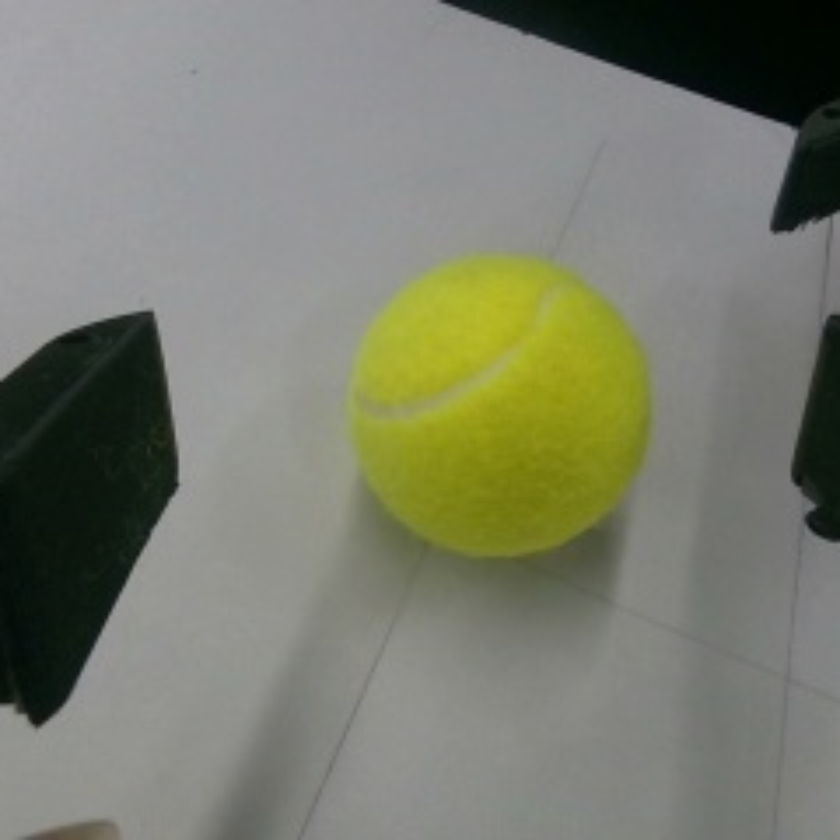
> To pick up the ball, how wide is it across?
about 2.5 inches
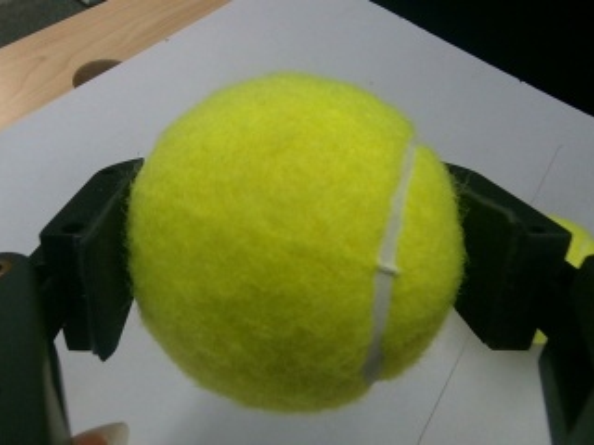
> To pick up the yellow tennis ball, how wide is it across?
about 1.9 inches
